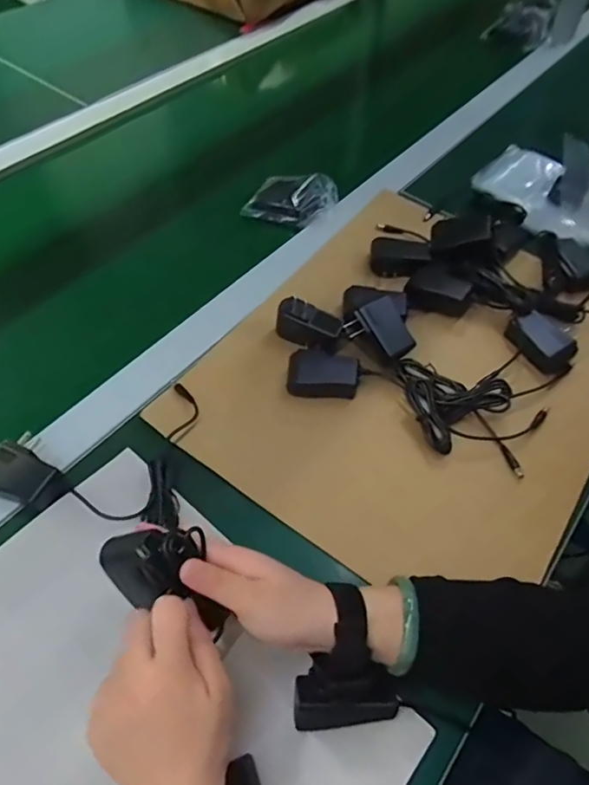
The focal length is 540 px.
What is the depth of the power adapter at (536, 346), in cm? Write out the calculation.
Edges: (513, 317), (566, 369)
Real size ≈ 8.3 cm
Apparent size = √((566 − 513)² + (369 − 317)²) = 74 px
Distance from the camera = focal length × real size / apparent size = 540 × 8.3 / 74 = 60.6 cm
